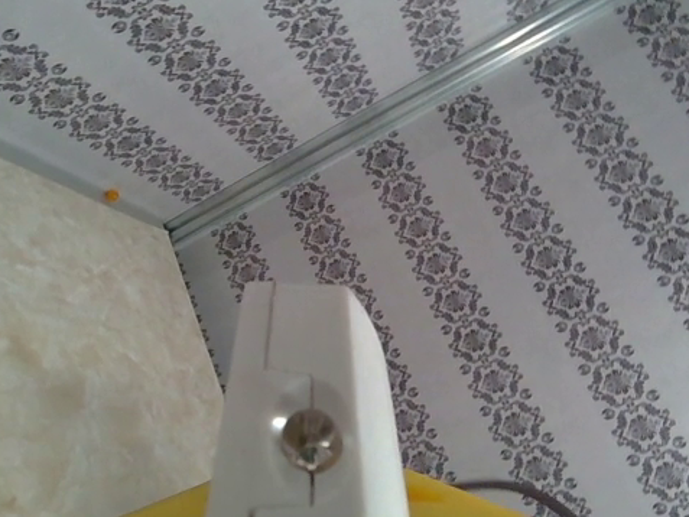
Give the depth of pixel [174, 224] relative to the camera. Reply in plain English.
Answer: The estimated depth of pixel [174, 224] from the camera is 91.3 centimetres.
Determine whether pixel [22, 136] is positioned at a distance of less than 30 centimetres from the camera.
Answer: Nope.
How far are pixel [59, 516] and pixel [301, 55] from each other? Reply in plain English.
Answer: The Euclidean distance from pixel [59, 516] to pixel [301, 55] measures 55.5 centimetres.
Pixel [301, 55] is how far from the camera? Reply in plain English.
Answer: From the viewpoint of this photo, pixel [301, 55] is 70.3 centimetres away.
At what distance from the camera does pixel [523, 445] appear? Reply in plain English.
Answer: The range from the camera to pixel [523, 445] is 72.7 centimetres.
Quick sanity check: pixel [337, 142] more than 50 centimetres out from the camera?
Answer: Yep.
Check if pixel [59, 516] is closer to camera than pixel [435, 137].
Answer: Yep.
